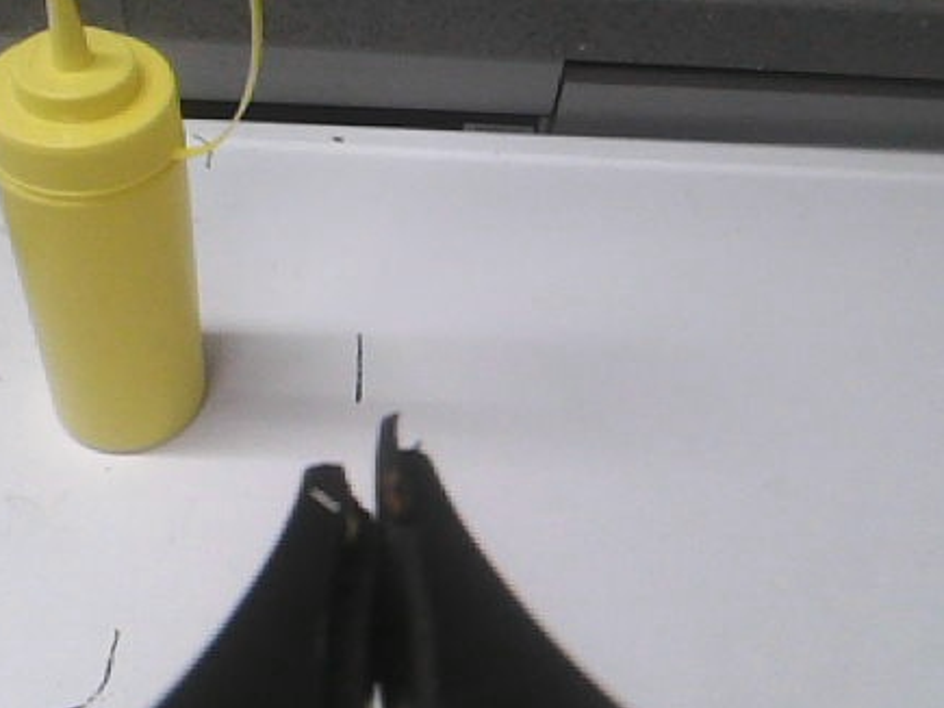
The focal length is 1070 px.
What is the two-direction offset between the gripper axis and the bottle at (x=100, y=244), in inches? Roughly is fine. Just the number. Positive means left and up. 3, -2
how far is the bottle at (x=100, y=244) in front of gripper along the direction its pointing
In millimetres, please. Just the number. 221
